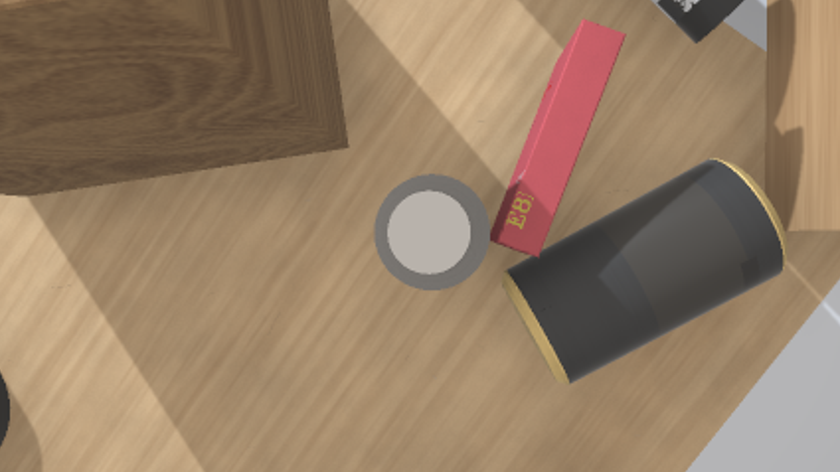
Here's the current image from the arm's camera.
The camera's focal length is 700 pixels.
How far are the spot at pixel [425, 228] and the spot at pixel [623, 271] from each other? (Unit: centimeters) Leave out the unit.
11.6
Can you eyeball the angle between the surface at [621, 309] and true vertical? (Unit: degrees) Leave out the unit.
80
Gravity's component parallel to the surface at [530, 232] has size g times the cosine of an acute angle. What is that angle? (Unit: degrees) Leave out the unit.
90
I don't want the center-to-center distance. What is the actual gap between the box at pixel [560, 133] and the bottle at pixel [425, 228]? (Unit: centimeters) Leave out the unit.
0.4
